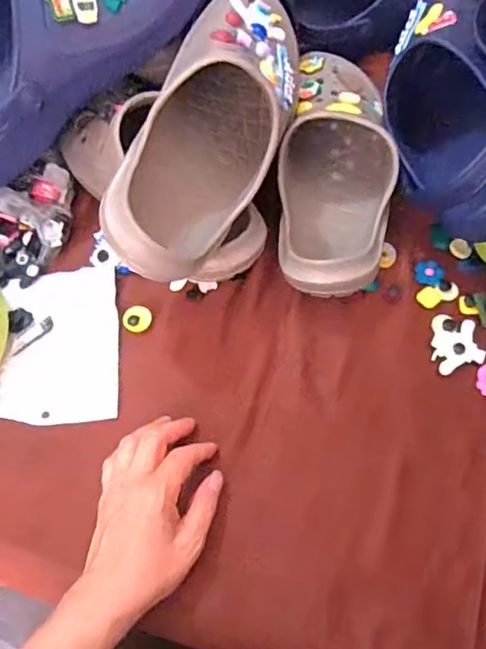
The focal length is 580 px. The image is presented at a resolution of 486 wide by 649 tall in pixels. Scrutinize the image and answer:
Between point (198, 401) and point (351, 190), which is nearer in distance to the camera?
point (198, 401)

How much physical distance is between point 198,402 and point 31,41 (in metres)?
0.322

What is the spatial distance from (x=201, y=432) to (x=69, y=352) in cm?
13.7

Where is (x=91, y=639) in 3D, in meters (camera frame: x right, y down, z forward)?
(-0.093, 0.194, 0.351)

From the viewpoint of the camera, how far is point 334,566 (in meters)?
0.420

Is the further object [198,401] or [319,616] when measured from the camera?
[198,401]

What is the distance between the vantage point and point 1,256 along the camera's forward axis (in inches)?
21.10

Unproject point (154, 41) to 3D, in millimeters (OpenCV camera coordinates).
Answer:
(-78, -250, 512)

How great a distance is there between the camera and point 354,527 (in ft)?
1.420

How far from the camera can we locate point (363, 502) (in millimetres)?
442

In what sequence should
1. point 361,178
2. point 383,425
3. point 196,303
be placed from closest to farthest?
point 383,425 → point 196,303 → point 361,178

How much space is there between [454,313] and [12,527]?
0.406m

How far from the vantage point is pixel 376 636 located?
395 millimetres

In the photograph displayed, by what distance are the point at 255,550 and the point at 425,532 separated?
0.418 feet

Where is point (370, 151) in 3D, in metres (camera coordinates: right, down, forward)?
(0.132, -0.179, 0.597)

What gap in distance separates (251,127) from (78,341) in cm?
24.7

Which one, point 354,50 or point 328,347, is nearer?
point 328,347

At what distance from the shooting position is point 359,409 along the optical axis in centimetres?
47.9

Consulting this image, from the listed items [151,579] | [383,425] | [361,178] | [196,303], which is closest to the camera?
[151,579]

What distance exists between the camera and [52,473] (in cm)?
45.4

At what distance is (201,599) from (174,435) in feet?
0.386

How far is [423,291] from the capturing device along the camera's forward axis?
0.523m

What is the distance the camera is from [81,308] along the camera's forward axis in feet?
1.705
